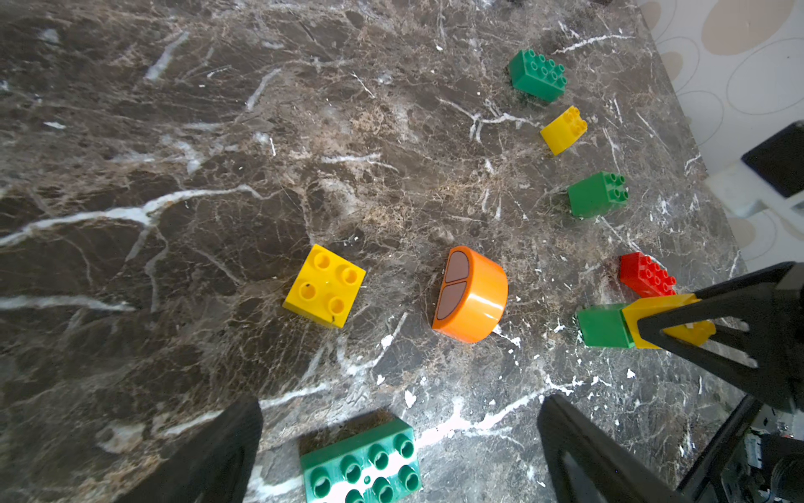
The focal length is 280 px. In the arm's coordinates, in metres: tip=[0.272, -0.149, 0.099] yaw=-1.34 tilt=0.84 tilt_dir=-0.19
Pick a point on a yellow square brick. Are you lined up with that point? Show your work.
Yellow square brick: pixel (325, 285)
Going straight down, the gripper lands at: (338, 379)
Offset right in the image ≈ -0.019 m
Offset up in the image ≈ 0.047 m
Image right, in the arm's axes = (cos(yaw), sin(yaw)) = (cos(-1.34), sin(-1.34)) = (0.229, -0.973)
Image up, in the arm's axes = (-sin(yaw), cos(yaw)) = (0.973, 0.229)
Move = offset right · image right + offset up · image up = -0.019 · (0.229, -0.973) + 0.047 · (0.973, 0.229) = (0.041, 0.029) m
Target = tip + move = (0.272, -0.149) + (0.041, 0.029) = (0.313, -0.120) m
Length of the move = √(0.041² + 0.029²) = 0.050 m
Lined up (within 0.02 m)? 0.050 ≥ 0.02, so no
